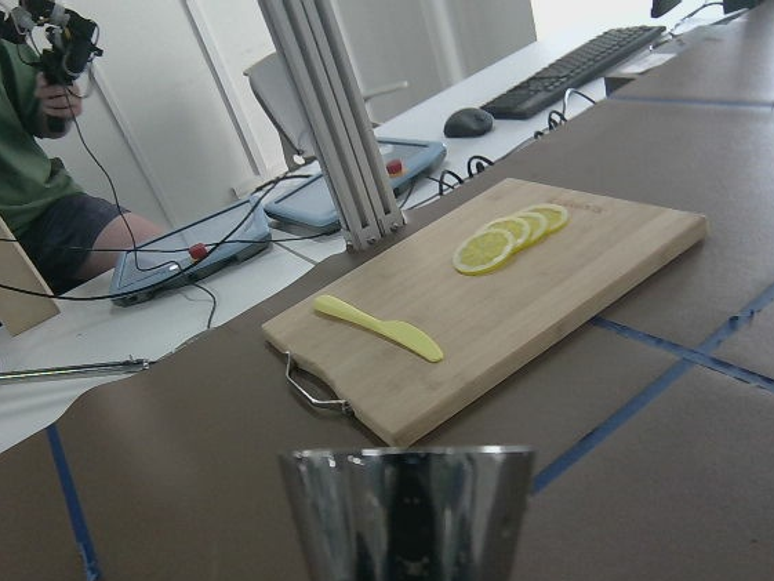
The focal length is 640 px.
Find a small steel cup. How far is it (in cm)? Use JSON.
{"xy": [409, 532], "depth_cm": 11.7}
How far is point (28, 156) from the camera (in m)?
1.444
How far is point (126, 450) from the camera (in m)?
0.551
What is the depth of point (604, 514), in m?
0.350
